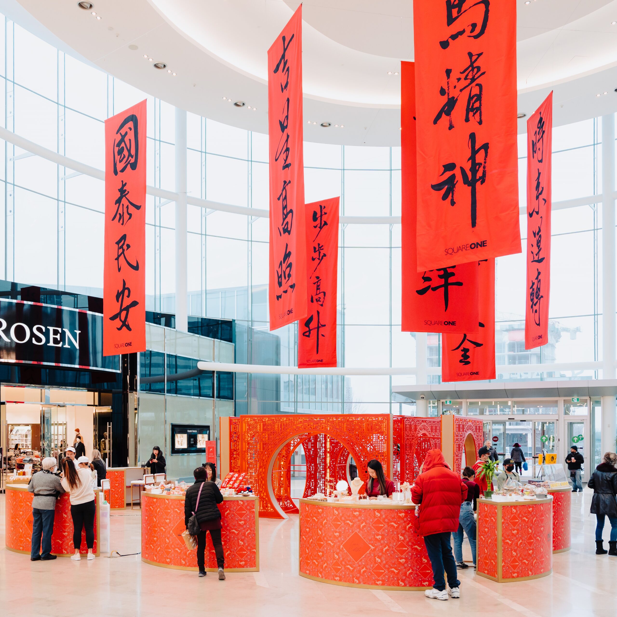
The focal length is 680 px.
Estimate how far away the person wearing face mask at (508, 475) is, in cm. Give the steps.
Endpoints: (509, 458), (500, 490)
Actual size ≈ 41.9 cm
Apparent size = √((509 − 500)² + (490 − 458)²) = 33 px
Depth = focal length × actual size ÷ apparent size = 680 × 41.9 ÷ 33 = 863.4 cm
